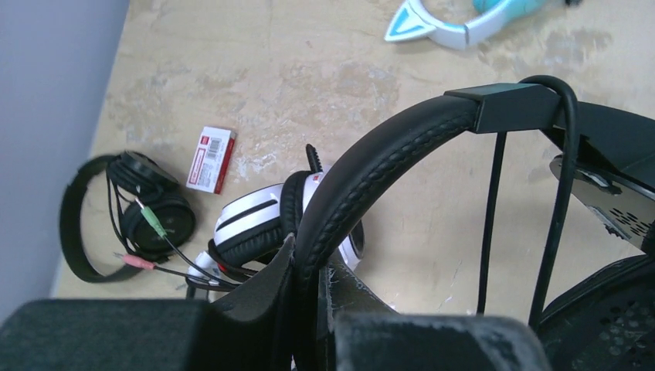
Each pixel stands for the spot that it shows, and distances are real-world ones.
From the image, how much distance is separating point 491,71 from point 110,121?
0.477 meters

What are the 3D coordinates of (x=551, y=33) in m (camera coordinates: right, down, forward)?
(0.230, -0.163, 0.345)

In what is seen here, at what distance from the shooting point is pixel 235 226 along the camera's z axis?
27.2 centimetres

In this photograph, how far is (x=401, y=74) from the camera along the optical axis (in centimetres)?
37.0

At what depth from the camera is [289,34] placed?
0.410 meters

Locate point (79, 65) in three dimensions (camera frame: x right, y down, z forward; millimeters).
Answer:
(-348, -169, 451)

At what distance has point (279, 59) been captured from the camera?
40.6 cm

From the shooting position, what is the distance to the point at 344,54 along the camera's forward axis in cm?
38.9

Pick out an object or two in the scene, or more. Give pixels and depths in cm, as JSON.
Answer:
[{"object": "small red-and-white box", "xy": [211, 158], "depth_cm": 38.1}, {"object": "white-and-black headphones", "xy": [246, 229], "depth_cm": 26.9}]

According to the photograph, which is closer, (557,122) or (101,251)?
(557,122)

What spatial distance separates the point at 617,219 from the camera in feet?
0.409

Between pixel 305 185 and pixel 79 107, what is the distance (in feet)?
1.274

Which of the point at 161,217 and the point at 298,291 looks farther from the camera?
the point at 161,217

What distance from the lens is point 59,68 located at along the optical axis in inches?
16.89

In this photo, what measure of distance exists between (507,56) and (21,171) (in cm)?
58.0

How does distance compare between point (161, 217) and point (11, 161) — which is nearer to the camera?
point (161, 217)

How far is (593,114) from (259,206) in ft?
0.742

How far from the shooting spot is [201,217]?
15.21 inches
